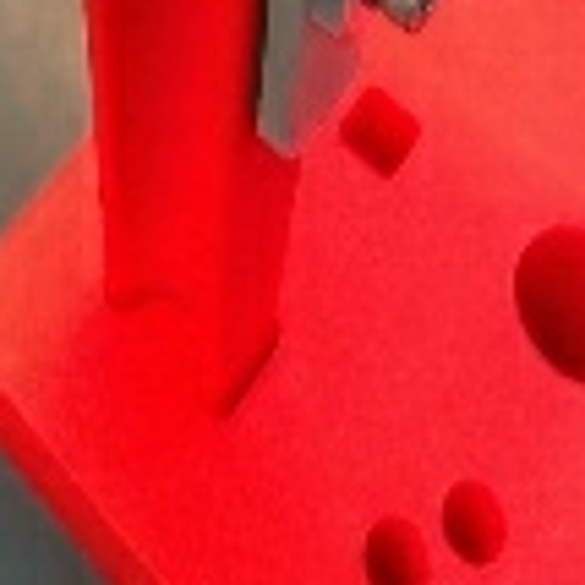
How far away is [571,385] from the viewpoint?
224mm

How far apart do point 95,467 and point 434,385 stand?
0.272 feet

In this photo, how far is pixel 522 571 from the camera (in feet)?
0.674

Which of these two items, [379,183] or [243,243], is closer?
[243,243]

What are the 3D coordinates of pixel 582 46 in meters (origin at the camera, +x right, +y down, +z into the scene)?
(0.085, -0.056, 0.266)

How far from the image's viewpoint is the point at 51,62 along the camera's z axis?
0.950 feet

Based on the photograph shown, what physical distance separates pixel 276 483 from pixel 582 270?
0.103 metres

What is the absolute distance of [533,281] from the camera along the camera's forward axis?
25.5cm

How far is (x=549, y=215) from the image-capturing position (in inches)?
9.50

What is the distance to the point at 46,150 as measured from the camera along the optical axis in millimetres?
277

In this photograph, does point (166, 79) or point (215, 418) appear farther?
point (215, 418)

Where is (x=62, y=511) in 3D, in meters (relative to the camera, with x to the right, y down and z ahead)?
(-0.061, 0.044, 0.225)

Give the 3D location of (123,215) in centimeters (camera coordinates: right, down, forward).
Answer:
(-3.6, -1.2, 17.9)

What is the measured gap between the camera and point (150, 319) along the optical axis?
0.687ft

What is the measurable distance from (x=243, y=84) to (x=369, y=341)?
10.1 centimetres

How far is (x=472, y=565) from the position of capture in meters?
0.204

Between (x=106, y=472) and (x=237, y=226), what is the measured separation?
6.7 centimetres

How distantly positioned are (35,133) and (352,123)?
0.108 metres

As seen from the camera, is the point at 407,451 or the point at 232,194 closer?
the point at 232,194

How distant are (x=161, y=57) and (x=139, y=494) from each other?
0.267 ft

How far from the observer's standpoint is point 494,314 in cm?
22.7

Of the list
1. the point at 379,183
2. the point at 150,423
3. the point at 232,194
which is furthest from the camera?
the point at 379,183

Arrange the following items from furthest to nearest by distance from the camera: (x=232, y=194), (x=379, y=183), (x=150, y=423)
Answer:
(x=379, y=183), (x=150, y=423), (x=232, y=194)
